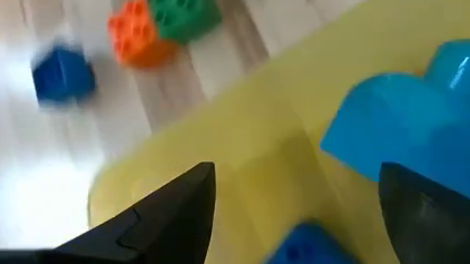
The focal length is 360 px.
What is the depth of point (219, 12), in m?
0.207
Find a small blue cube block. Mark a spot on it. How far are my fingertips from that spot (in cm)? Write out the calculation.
Where the fingertips would meet: pixel (302, 181), depth: about 11.0 cm
Small blue cube block: pixel (64, 79), depth: about 23.2 cm
Ahead = object depth - fingertip depth = 23.2 - 11.0 = 12.2 cm
Right of the fingertips: about -14.3 cm
Down from the fingertips: about -4.4 cm
Straight-line distance = sqrt(ahead^2 + right^2 + down^2) = sqrt(12.2^2 + (-14.3)^2 + (-4.4)^2) = 19.3 cm
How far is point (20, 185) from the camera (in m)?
0.281
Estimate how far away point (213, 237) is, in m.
0.193
